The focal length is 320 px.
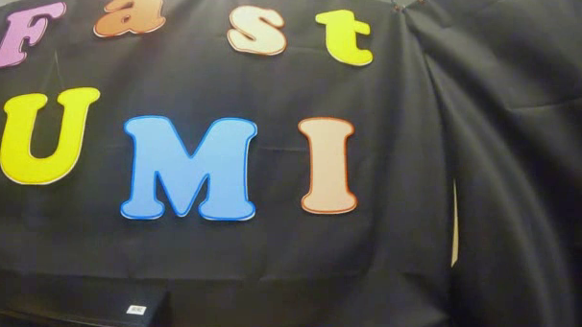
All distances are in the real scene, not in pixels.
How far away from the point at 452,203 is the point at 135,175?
0.899 m

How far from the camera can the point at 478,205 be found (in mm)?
749

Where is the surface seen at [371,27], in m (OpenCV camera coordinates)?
(0.311, -0.564, 0.998)

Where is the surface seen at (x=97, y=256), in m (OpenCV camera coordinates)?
(-0.489, 0.258, 0.639)

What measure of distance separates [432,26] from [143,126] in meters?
1.056

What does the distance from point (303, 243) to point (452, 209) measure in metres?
0.477

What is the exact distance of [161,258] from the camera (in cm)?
67.8

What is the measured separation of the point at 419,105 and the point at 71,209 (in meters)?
1.071

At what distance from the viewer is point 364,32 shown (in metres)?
0.978

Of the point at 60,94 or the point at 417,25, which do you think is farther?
the point at 417,25

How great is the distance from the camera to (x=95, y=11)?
2.536ft

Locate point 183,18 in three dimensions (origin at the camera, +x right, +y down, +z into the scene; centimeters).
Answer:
(-29.6, -53.0, 82.9)

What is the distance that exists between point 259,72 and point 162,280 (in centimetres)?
68.6

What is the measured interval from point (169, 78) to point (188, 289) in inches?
25.21

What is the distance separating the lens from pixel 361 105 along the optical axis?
89.2 centimetres

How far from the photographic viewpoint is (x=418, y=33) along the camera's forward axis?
3.326 ft

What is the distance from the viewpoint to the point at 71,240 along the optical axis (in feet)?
2.064

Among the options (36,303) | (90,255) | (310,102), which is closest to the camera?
(36,303)

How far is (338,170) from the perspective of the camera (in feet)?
2.704

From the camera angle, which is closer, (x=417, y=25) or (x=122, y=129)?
(x=122, y=129)

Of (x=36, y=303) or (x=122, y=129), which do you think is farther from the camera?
(x=122, y=129)

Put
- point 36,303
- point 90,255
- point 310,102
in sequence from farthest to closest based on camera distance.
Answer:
point 310,102 → point 90,255 → point 36,303

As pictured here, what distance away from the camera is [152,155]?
2.355 ft
